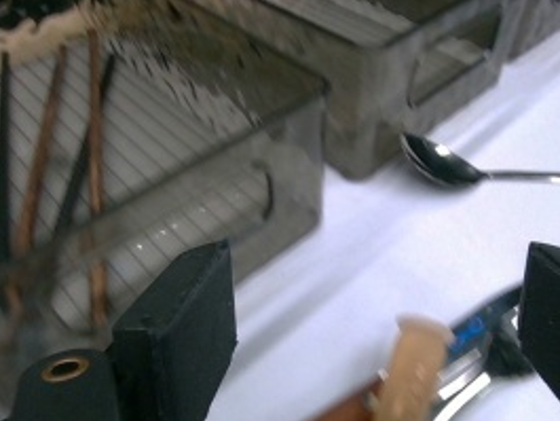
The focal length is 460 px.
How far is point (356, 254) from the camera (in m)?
0.22
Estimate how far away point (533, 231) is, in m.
0.23
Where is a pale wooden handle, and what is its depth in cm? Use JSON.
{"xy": [421, 350], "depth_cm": 15.5}
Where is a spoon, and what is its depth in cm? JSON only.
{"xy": [436, 161], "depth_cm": 24.4}
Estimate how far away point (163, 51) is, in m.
0.26
